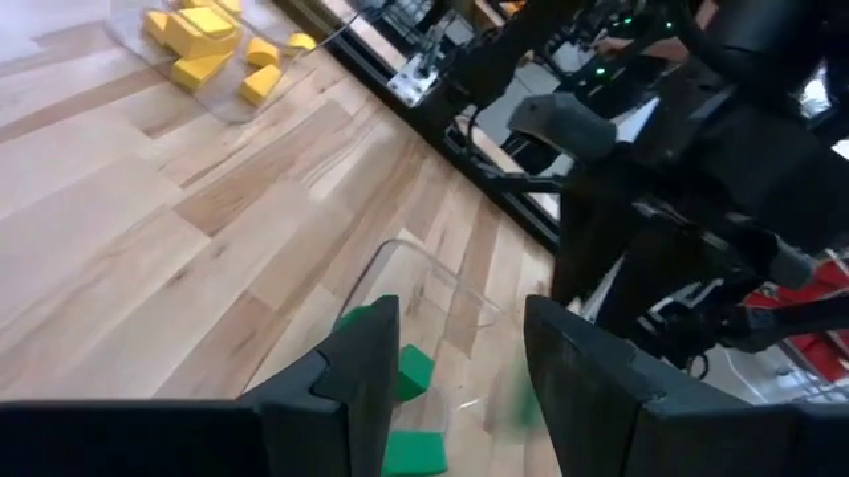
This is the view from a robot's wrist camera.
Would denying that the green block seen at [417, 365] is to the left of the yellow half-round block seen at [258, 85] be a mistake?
No.
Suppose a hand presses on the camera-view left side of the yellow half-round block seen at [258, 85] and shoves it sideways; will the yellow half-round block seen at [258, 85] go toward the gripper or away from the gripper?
Toward the gripper.
